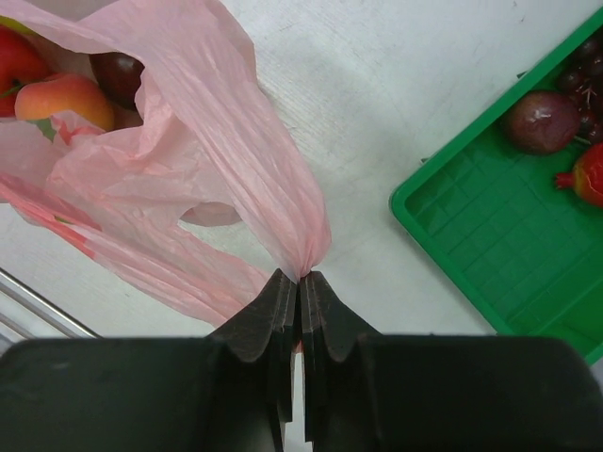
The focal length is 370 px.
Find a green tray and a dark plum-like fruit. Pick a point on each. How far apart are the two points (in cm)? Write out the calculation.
Green tray: at (490, 254), depth ≈ 39.2 cm
Dark plum-like fruit: at (542, 122), depth ≈ 32.2 cm
Difference in the image plane ≈ 12.2 cm
Depth difference = 39.2 - 32.2 = 7.0 cm
Straight-line distance = √(difference in the image plane² + depth difference²) = √(12.2² + 7.0²) = 14.1 cm
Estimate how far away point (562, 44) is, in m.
0.308
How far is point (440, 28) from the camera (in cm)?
36.4
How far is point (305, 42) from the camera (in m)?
0.365
